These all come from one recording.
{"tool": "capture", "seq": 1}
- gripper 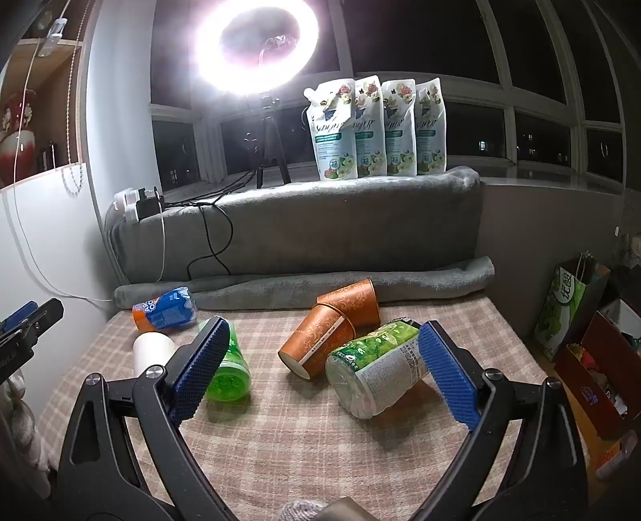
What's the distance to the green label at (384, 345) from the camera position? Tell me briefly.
Estimated at 224 mm.
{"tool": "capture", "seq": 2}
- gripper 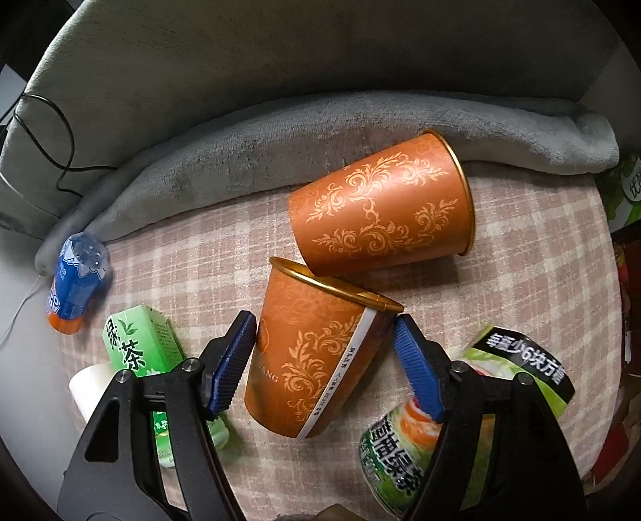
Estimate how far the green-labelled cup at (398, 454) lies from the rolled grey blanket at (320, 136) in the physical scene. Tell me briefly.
It comes to 174 mm.
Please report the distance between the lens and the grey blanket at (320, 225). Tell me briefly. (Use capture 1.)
423 mm.
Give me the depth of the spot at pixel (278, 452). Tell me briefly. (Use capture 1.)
Around 191 mm.
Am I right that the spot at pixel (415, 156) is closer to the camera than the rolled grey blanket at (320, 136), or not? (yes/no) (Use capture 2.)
yes
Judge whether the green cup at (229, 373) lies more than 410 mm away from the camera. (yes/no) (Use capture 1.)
no
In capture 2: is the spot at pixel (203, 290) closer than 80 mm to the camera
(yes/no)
no
